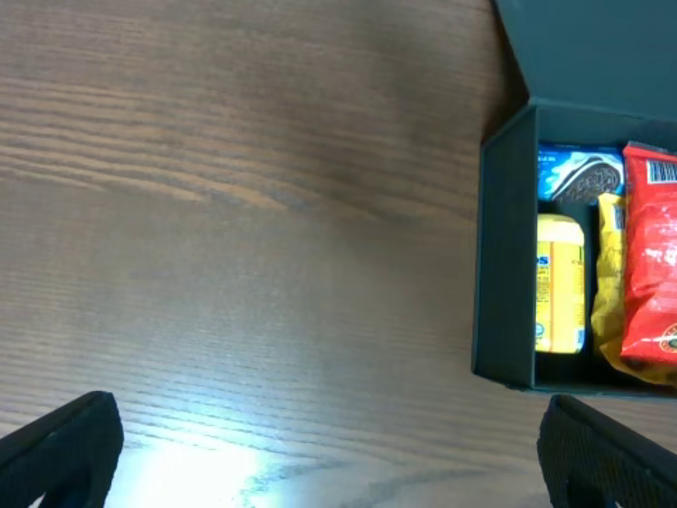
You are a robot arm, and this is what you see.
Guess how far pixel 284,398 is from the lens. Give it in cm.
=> approx. 33.5 cm
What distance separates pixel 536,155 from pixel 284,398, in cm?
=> approx. 23.9 cm
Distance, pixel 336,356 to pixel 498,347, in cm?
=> approx. 11.5 cm
